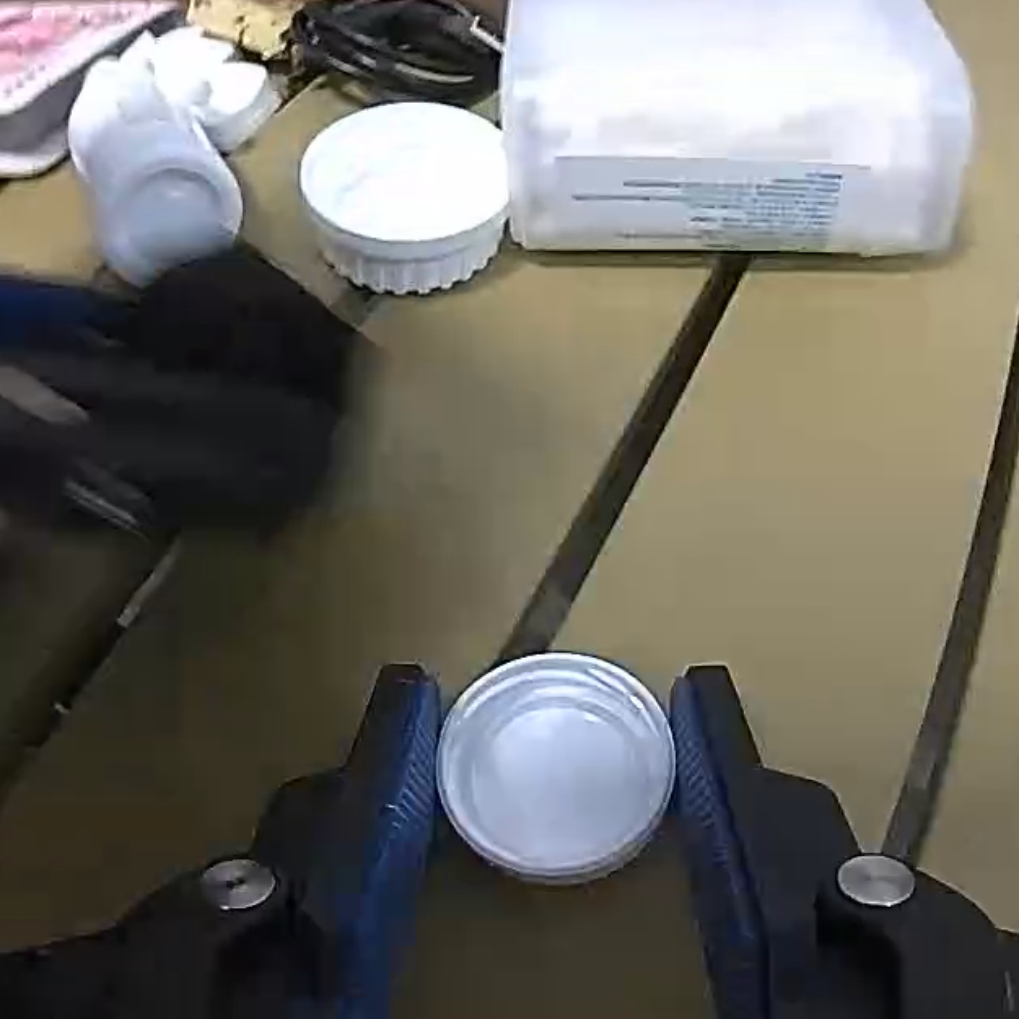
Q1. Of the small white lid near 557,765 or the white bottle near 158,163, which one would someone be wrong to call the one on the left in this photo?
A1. the small white lid

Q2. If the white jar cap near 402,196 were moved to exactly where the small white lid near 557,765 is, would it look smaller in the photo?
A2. no

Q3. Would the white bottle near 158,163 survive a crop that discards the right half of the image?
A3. yes

